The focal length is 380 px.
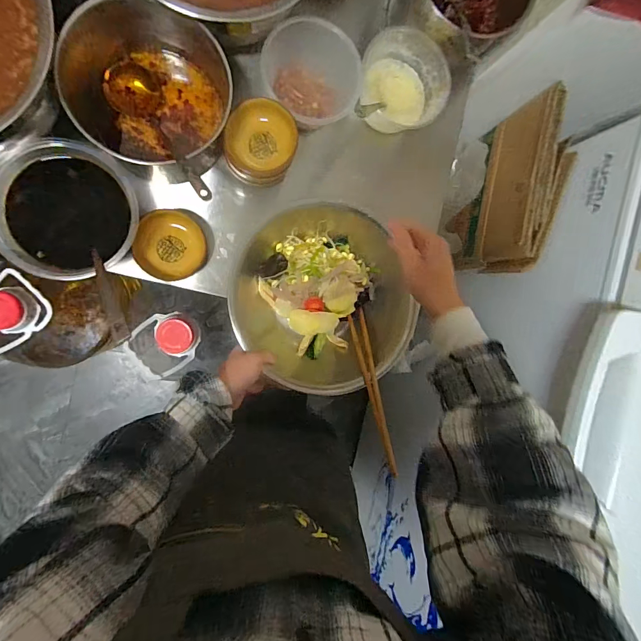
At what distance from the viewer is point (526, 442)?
351mm

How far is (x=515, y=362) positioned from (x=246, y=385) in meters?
0.503

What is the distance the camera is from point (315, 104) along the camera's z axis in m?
0.610

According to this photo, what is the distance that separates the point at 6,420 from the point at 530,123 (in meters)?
1.510

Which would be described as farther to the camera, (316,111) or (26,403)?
(26,403)

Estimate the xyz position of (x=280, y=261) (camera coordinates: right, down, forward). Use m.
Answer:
(-0.062, -0.090, 0.579)

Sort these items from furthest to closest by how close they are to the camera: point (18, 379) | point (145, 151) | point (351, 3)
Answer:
point (18, 379)
point (351, 3)
point (145, 151)

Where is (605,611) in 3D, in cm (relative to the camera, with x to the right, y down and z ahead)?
(19.8, 20.2, 26.2)

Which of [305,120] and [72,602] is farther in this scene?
[305,120]

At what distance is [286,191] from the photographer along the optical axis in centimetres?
66.9

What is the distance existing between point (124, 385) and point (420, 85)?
113.0 cm

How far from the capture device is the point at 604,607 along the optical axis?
0.263 meters

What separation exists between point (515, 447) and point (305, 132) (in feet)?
1.802

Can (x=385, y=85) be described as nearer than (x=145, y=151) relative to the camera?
No

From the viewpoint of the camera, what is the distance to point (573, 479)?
0.329 meters

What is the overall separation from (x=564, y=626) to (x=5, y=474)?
1395 millimetres

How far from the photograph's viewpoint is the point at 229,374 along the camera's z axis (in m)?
0.488

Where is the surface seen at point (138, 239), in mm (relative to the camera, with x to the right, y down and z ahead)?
(-270, -120, 560)

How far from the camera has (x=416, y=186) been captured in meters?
0.719

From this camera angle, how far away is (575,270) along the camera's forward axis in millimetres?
607

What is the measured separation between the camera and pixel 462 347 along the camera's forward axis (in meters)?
0.389

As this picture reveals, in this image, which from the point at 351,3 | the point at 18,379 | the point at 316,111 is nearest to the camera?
the point at 316,111

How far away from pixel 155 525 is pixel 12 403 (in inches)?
41.18
